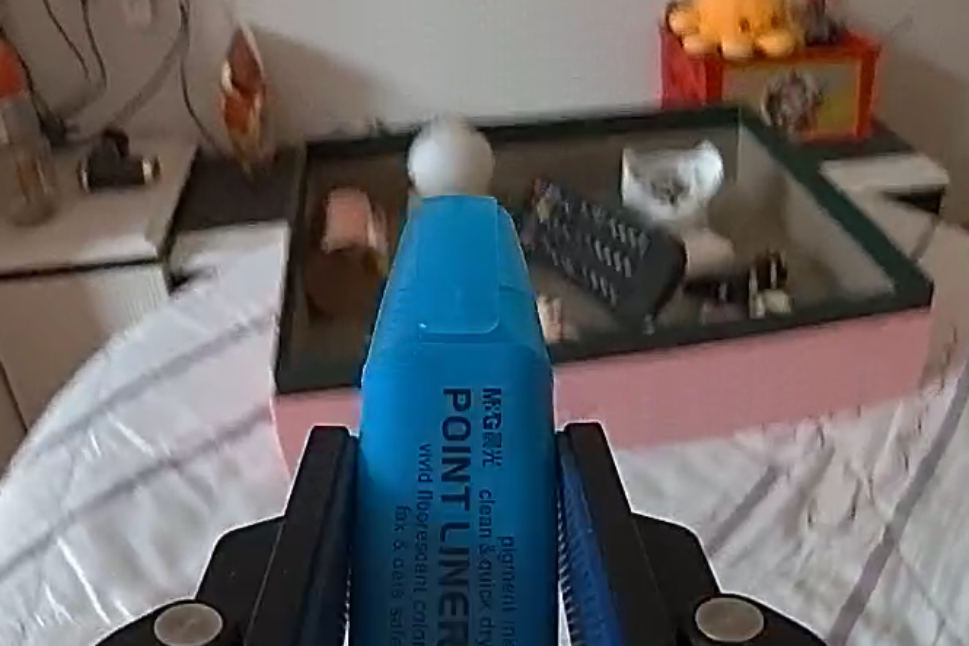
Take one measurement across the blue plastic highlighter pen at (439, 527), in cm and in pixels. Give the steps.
True size ≈ 2.4 cm
Edges: (356, 525), (556, 530)
Size in pixels = sqrt((556 - 356)^2 + (530 - 525)^2) = 200 px
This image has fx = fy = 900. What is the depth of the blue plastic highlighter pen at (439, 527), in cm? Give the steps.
Depth = focal length * true size / size in pixels = 900 * 2.4 / 200 = 10.8 cm
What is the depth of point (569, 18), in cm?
146.5
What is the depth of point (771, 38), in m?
1.291
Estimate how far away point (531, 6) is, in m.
1.450
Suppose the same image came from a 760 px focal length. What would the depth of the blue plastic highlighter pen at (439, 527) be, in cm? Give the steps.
Depth = focal length * true size / size in pixels = 760 * 2.4 / 200 = 9.1 cm
